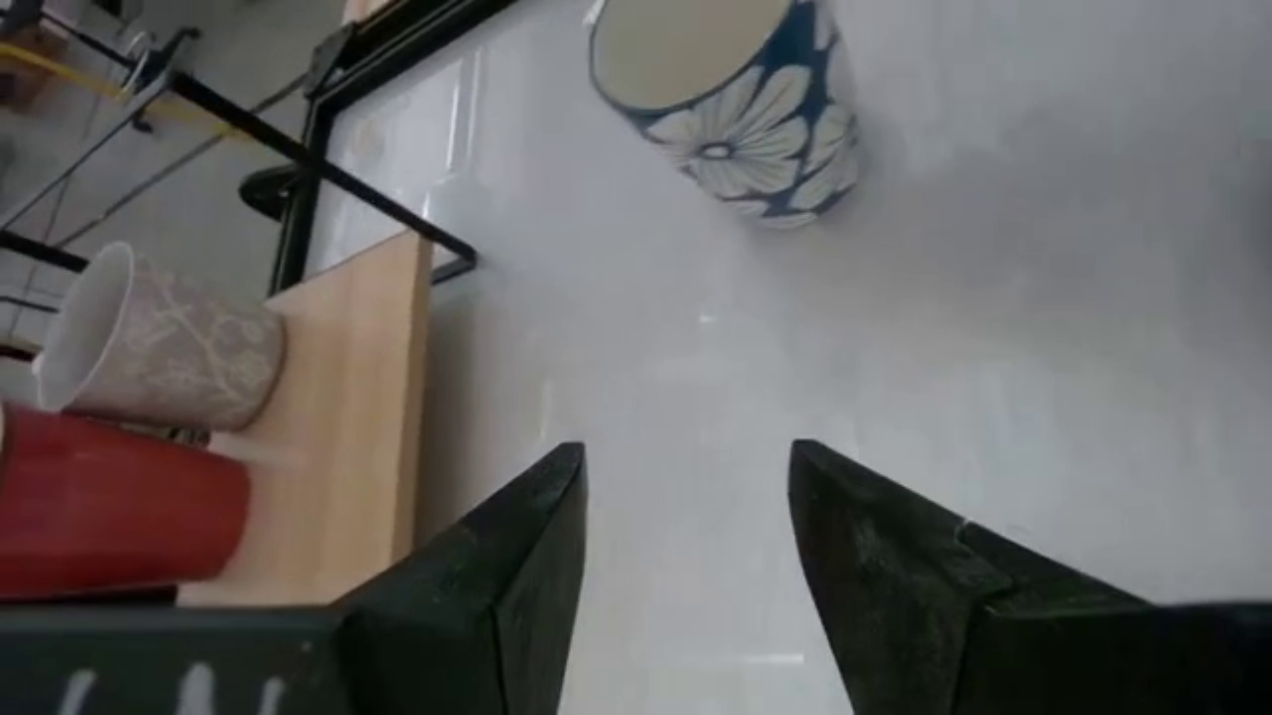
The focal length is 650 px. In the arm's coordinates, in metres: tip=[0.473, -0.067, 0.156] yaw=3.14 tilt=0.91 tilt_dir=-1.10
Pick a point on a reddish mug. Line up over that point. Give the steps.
Reddish mug: at (122, 499)
Spot straight below the gripper: (890, 570)
Offset right in the image ≈ -0.347 m
Offset up in the image ≈ 0.044 m
Image right, in the arm's axes = (cos(yaw), sin(yaw)) = (cos(3.14), sin(3.14)) = (-1.000, 0.002)
Image up, in the arm's axes = (-sin(yaw), cos(yaw)) = (-0.002, -1.000)
Move = offset right · image right + offset up · image up = -0.347 · (-1.000, 0.002) + 0.044 · (-0.002, -1.000) = (0.347, -0.045) m
New position = tip + move = (0.473, -0.067) + (0.347, -0.045) = (0.820, -0.112) m
Distance to move = √(0.347² + (-0.045)²) = 0.350 m
Already lined up (within 0.02 m)? 0.350 ≥ 0.02, so no
